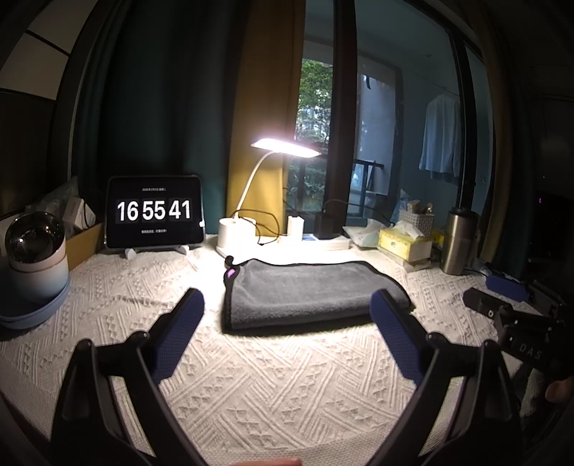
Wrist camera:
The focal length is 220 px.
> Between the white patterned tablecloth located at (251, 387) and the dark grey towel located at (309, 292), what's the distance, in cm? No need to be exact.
19 centimetres
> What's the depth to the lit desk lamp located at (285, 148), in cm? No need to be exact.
38 centimetres
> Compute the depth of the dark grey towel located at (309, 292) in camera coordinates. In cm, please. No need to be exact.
35 centimetres
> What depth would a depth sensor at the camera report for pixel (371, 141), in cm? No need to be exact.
243 centimetres
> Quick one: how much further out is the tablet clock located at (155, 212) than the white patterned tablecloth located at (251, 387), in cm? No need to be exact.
27 centimetres
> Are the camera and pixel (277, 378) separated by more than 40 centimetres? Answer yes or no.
no
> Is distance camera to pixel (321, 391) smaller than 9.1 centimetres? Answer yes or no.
no
